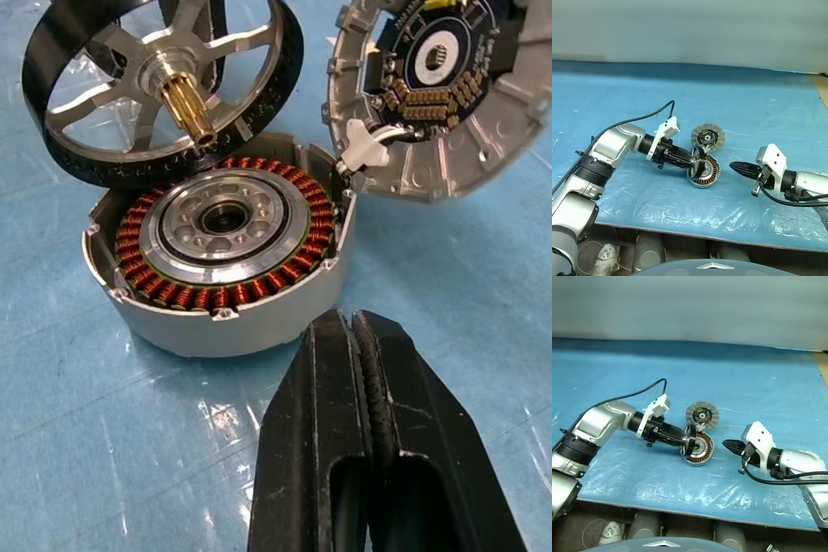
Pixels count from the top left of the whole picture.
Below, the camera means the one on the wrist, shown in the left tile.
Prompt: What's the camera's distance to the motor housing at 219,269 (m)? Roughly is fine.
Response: ~0.15 m

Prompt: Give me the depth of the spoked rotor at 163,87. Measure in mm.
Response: ~139 mm

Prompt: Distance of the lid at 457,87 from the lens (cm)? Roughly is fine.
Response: ~13 cm

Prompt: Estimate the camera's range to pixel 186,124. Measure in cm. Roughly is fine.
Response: ~14 cm

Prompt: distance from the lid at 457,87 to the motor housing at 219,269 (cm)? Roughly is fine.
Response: ~9 cm

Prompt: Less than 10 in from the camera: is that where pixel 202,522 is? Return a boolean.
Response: true

